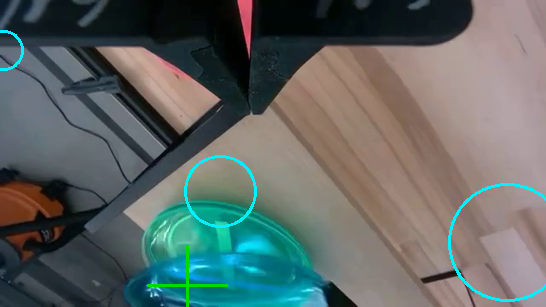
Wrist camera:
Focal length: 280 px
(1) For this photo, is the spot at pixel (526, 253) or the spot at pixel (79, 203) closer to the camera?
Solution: spot at pixel (526, 253)
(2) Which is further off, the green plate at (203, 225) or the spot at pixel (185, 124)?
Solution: spot at pixel (185, 124)
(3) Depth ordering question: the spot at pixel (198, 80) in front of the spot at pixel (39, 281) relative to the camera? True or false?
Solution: True
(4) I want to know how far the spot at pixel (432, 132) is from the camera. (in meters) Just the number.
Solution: 0.317
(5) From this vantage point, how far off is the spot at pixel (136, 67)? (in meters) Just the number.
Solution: 0.366
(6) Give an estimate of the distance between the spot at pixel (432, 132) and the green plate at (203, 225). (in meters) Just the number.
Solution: 0.270
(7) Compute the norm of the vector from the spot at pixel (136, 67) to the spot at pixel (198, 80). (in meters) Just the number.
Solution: 0.346
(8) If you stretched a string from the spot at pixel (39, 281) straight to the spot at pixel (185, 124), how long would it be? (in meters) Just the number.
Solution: 2.675
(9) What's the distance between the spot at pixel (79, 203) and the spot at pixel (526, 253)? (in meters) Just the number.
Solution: 2.391
